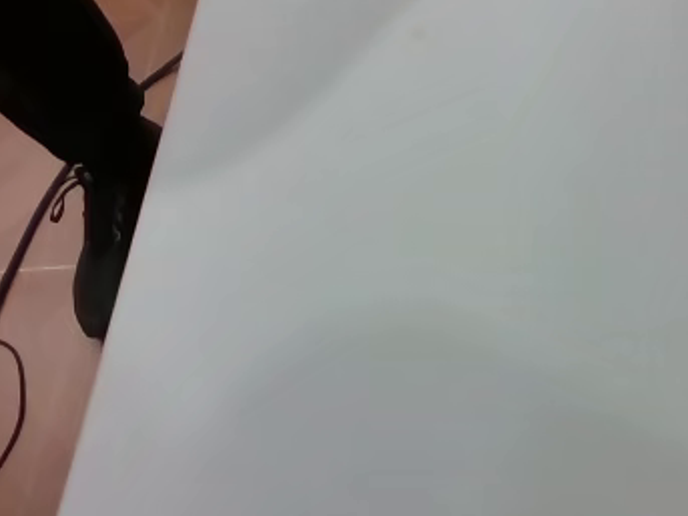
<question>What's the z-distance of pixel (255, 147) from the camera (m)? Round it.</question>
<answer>Roughly 0.31m from the viewpoint.</answer>
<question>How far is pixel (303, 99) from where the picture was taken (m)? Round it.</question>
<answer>About 0.31m.</answer>
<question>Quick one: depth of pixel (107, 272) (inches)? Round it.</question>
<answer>I'd say 49in.</answer>
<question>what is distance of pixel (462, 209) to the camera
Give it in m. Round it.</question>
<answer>Looks like 0.27m.</answer>
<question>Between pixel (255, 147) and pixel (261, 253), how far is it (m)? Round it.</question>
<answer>Looks like 0.03m.</answer>
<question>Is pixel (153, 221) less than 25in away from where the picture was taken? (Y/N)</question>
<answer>Y</answer>
